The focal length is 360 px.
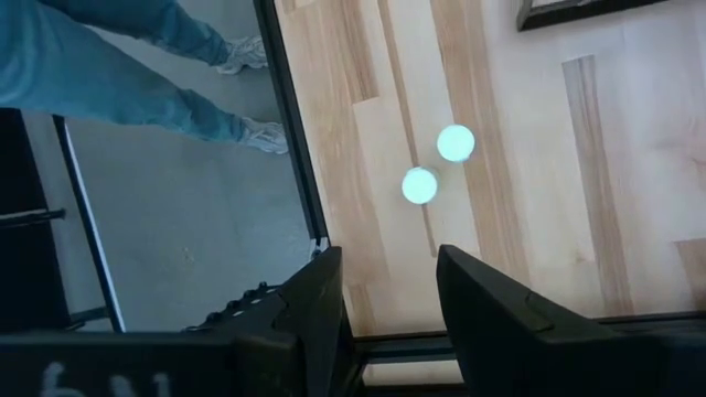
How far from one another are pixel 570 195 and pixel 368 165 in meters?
0.177

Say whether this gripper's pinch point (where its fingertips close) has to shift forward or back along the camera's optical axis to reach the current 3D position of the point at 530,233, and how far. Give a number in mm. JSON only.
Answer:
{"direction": "forward", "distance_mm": 201}

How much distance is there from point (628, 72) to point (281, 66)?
300 mm

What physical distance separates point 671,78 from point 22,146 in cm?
215.6

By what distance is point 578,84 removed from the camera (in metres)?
0.283

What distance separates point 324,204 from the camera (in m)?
0.366

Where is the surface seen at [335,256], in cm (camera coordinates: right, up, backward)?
(-0.5, -1.5, -9.7)

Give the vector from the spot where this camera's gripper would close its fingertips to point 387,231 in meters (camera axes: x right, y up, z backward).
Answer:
(0.021, -0.011, -0.240)

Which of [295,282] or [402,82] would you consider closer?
[295,282]

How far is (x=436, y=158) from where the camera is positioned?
1.068ft

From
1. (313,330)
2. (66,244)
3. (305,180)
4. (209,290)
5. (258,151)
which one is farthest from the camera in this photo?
(66,244)

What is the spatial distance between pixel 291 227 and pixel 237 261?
0.284 m

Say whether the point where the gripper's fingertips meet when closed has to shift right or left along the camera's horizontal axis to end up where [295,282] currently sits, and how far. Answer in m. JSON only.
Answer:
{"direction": "left", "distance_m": 0.024}

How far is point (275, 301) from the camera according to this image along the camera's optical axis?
0.070 meters

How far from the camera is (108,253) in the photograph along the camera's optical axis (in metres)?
1.581

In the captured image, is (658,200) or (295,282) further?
(658,200)

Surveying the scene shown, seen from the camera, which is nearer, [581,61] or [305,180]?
[581,61]

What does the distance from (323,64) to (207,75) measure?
1.131m

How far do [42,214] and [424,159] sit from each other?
6.395ft

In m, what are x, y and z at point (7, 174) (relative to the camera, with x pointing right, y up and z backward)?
(-1.479, 0.111, -1.497)

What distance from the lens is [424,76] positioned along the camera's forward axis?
318 mm

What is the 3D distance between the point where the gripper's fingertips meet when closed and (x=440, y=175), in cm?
23.1

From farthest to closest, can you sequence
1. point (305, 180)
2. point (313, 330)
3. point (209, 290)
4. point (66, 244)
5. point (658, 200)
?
point (66, 244) > point (209, 290) > point (305, 180) > point (658, 200) > point (313, 330)

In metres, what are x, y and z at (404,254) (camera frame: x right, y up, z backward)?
(0.047, -0.052, -0.348)

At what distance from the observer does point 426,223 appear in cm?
33.7

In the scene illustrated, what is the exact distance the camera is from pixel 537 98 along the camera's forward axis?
293 mm

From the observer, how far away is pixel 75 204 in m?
1.594
